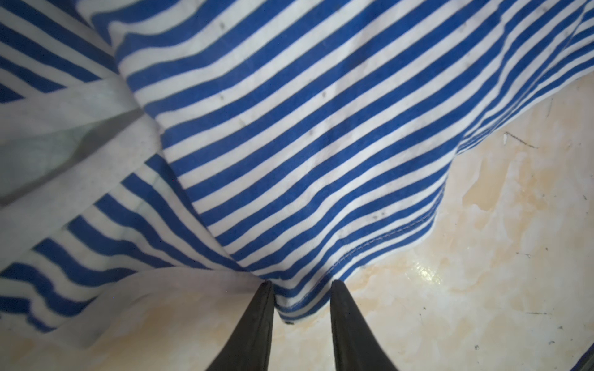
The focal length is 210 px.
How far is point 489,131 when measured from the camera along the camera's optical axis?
0.398 ft

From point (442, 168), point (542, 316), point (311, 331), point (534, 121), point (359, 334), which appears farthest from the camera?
point (542, 316)

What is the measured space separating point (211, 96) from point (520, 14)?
0.131 meters

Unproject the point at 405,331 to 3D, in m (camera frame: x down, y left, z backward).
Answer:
(0.094, -0.070, -0.136)

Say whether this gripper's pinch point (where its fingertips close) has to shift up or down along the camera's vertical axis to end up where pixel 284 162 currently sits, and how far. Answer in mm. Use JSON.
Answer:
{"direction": "up", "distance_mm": 57}

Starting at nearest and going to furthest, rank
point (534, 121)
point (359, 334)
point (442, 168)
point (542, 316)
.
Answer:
point (359, 334), point (442, 168), point (534, 121), point (542, 316)

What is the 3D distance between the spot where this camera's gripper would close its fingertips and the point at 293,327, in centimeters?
3.2

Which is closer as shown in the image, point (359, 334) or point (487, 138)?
point (359, 334)

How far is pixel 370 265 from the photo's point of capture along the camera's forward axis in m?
0.122

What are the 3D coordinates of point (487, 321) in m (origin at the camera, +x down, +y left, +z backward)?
(0.100, -0.142, -0.156)

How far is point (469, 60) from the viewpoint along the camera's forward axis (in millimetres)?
72

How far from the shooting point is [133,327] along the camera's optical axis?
0.094m

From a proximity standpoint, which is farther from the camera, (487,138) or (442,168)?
(487,138)

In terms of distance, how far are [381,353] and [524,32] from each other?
13.6cm

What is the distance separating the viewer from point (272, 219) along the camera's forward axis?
85mm

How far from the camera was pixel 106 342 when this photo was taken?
0.092 meters

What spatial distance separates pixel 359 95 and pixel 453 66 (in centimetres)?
3.4

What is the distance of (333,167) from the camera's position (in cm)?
8.2

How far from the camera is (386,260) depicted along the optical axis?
0.407 ft

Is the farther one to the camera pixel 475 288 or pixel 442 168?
pixel 475 288

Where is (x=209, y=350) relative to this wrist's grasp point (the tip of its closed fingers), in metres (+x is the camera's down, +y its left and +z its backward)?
(0.030, 0.044, -0.010)

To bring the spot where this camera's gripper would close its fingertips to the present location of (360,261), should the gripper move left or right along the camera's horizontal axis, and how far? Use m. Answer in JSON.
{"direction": "right", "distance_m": 0.033}

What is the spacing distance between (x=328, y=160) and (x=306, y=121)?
0.67 inches

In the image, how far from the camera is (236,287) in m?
0.102

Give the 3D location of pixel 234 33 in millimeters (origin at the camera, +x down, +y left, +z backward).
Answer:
(-38, 18, -57)

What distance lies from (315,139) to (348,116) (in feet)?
0.045

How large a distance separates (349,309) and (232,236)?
0.051 metres
